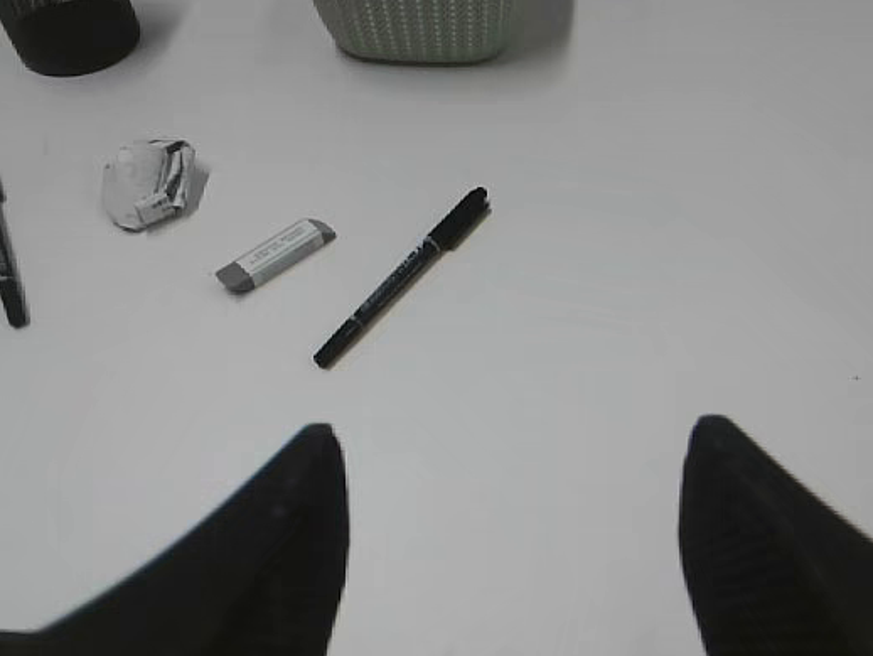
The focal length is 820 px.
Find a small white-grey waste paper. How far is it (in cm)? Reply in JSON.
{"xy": [147, 176], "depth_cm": 45.3}
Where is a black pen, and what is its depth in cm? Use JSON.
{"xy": [454, 226], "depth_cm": 44.7}
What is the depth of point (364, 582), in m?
0.34
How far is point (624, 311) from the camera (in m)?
0.42
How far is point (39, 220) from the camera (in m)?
0.46
